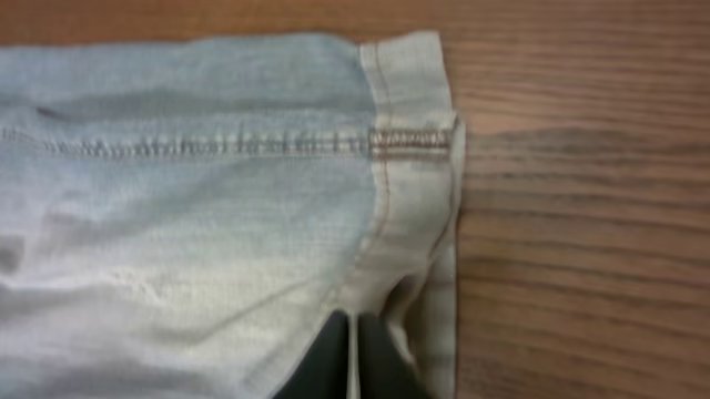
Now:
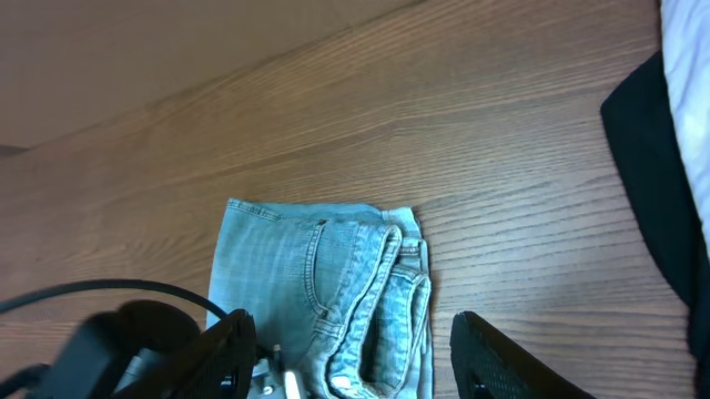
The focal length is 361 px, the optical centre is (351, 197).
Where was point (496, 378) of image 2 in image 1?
on the gripper
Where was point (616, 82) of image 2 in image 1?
out of view
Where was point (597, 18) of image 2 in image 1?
out of view
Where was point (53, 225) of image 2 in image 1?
out of view
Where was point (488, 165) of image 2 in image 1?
out of view
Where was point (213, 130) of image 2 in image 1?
out of view
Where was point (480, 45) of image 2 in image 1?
out of view
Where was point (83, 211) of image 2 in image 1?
out of view
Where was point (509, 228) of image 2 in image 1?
out of view
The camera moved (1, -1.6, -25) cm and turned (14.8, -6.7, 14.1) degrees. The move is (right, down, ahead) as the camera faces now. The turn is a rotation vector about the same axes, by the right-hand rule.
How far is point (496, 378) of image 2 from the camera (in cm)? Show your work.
In image 1: it moves with the camera, so can't triangulate
Depth: about 6.7 cm
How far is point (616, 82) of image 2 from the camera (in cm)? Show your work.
In image 1: out of view, so can't triangulate
Depth: about 34.2 cm
